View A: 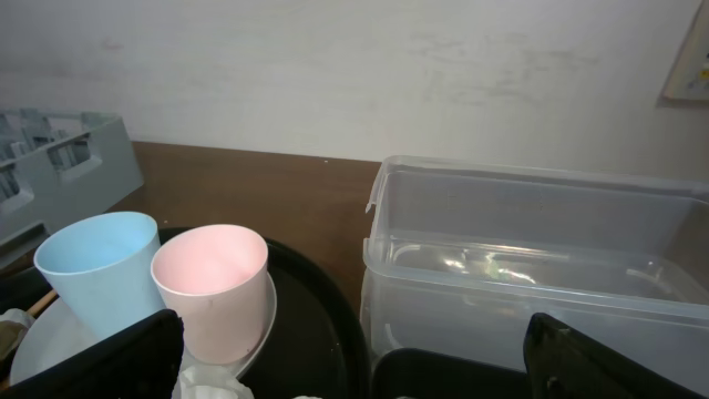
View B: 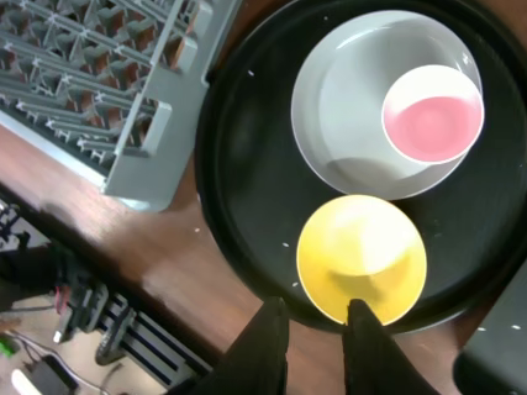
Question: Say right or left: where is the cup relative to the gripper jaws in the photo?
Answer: right

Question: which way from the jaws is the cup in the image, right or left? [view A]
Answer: left

